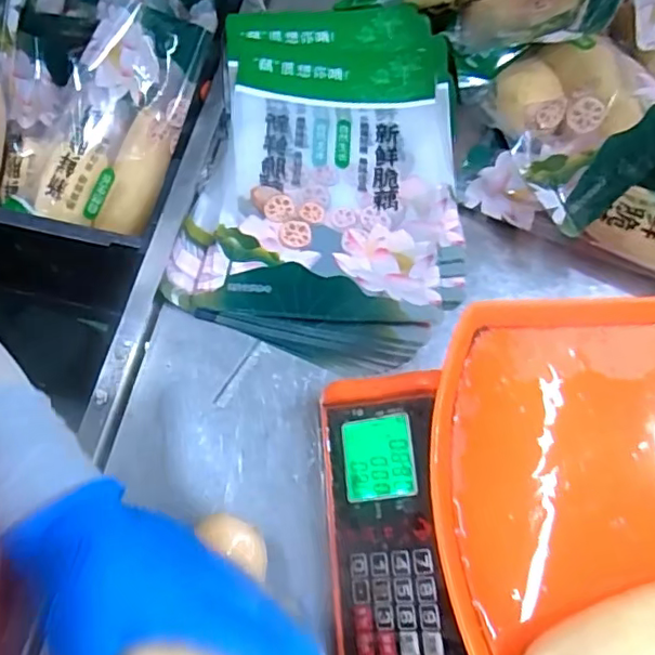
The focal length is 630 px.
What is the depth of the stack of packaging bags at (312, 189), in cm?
60.6
